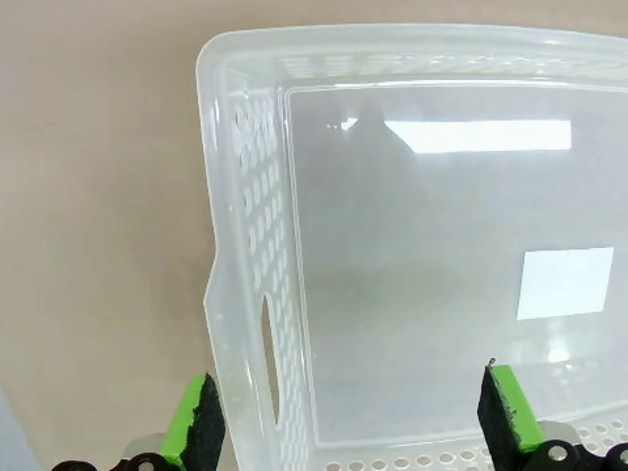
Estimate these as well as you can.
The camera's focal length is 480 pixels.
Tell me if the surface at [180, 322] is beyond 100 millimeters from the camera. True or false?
True.
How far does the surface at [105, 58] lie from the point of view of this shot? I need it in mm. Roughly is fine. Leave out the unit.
179
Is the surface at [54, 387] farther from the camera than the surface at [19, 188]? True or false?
True.
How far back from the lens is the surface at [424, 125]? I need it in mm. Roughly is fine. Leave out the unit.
185
